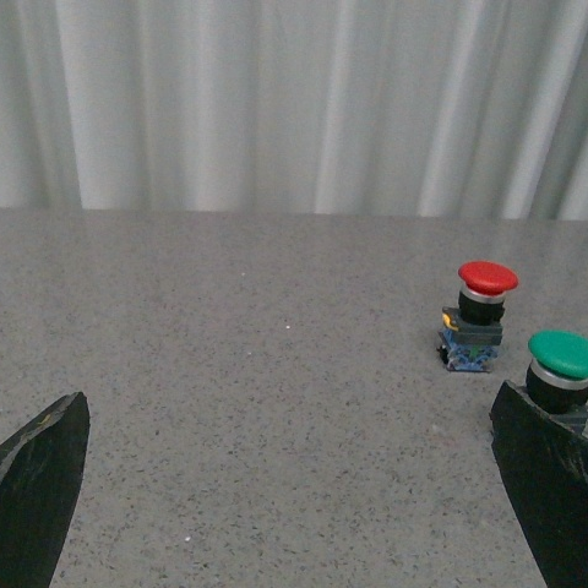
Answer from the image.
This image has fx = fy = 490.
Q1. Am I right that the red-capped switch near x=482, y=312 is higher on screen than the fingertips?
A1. Yes.

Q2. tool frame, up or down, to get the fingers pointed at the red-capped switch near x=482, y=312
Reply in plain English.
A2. To aim directly at the red-capped switch near x=482, y=312, the end effector must shift, in its own frame, down.

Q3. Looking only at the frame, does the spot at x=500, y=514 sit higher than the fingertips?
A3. No.

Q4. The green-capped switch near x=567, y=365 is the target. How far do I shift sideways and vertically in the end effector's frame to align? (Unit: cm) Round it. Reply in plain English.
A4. In the gripper frame, pointing the fingers straight at the green-capped switch near x=567, y=365 calls for a shift of 16 cm to the right and 9 cm down.

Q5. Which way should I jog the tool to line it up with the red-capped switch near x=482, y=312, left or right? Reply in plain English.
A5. To bring the tool in line with the red-capped switch near x=482, y=312, nudge it right.

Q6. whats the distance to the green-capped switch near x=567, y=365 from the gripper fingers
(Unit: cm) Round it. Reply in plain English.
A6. Measured from the fingertips, the green-capped switch near x=567, y=365 is 22 cm away.

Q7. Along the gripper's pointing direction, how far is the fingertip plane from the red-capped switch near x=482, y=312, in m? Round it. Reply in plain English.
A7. To be level with the red-capped switch near x=482, y=312, the gripper must still advance 0.21 m.

